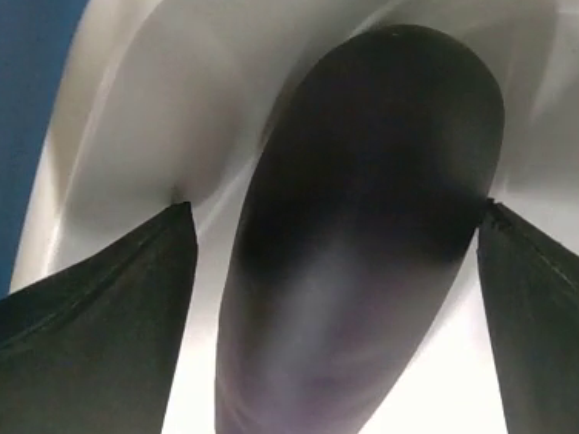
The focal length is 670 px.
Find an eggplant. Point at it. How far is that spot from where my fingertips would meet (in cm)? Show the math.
Where the fingertips would meet: at (336, 220), depth ≈ 14.9 cm
Eggplant: at (378, 165), depth ≈ 12.3 cm
Ahead = object depth - fingertip depth = 12.3 - 14.9 = -2.6 cm
Right of the fingertips ≈ 0.8 cm
Down from the fingertips ≈ -1.3 cm
Distance = sqrt(ahead^2 + right^2 + down^2) = sqrt((-2.6)^2 + 0.8^2 + (-1.3)^2) = 3.0 cm
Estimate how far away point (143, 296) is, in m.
0.108
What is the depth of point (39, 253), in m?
0.127
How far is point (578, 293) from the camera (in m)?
0.094
